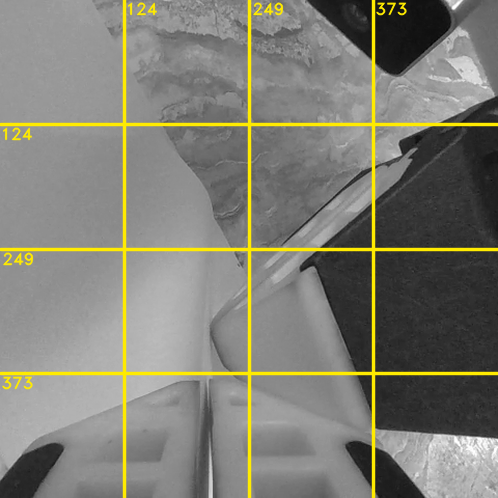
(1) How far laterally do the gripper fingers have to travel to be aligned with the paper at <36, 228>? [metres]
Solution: left 0.051 meters
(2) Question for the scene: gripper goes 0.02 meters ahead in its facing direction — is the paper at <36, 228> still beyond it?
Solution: yes
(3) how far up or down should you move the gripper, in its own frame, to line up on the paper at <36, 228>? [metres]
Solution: up 0.024 meters
